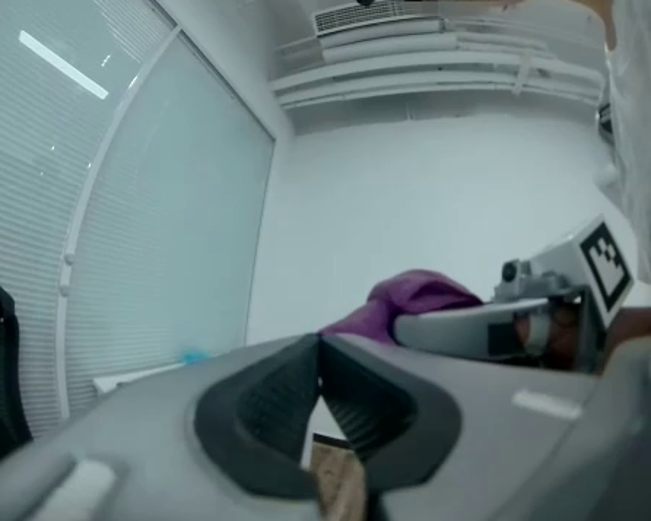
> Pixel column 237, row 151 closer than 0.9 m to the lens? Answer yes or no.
No
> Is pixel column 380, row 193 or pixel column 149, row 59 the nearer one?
pixel column 149, row 59
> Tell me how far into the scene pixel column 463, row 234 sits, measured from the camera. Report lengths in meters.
1.32
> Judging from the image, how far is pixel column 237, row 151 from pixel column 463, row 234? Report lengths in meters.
1.57
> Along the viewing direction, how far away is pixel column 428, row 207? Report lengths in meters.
1.41
